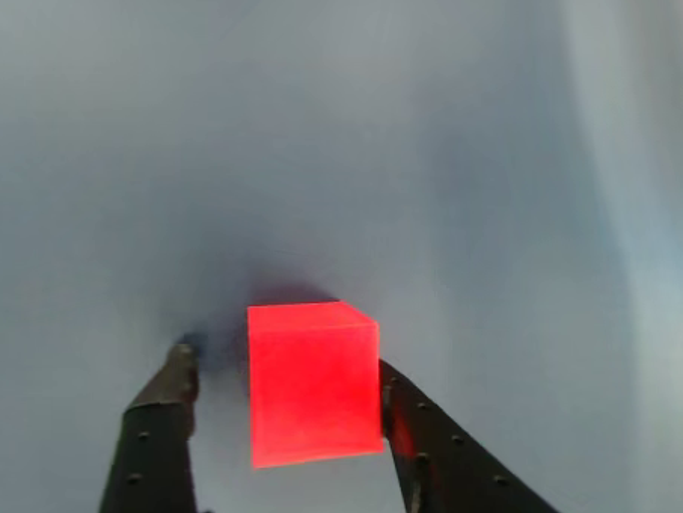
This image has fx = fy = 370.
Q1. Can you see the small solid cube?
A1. yes

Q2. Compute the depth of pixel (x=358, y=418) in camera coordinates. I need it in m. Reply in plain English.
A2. The depth is 0.111m.

